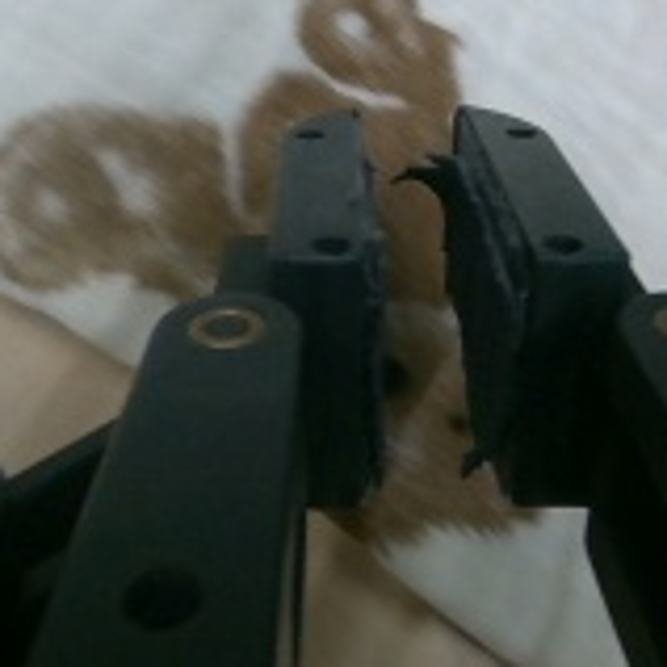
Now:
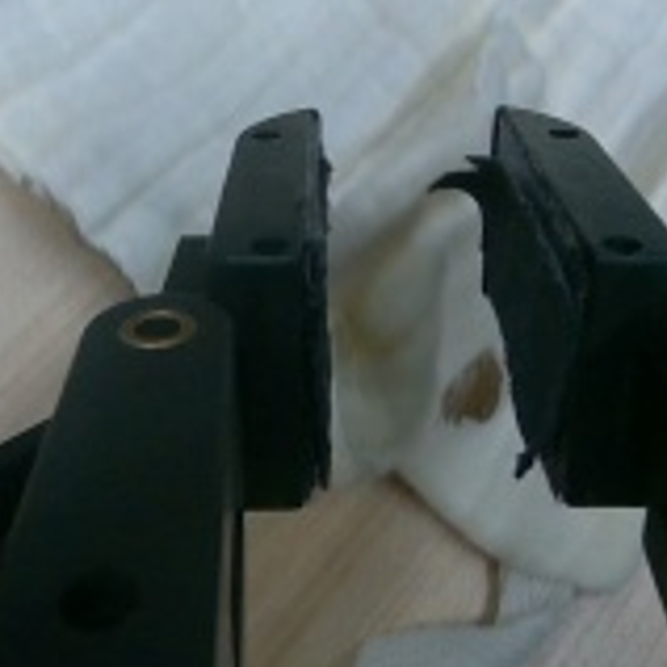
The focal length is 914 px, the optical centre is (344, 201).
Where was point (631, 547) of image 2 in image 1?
hidden
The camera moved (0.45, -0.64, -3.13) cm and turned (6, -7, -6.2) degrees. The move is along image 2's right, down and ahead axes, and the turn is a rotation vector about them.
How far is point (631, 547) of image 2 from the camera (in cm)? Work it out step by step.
In image 1: hidden, so can't triangulate
Estimated depth ≈ 13.5 cm
